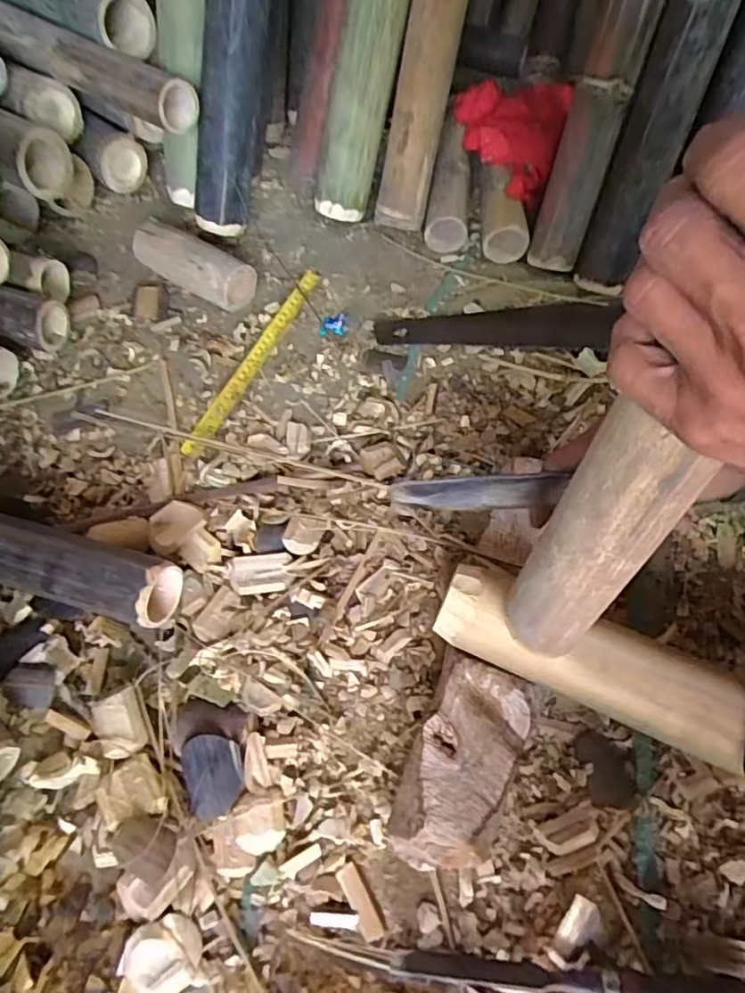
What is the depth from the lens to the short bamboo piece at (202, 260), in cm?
72.2
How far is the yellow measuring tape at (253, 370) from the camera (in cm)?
68.8
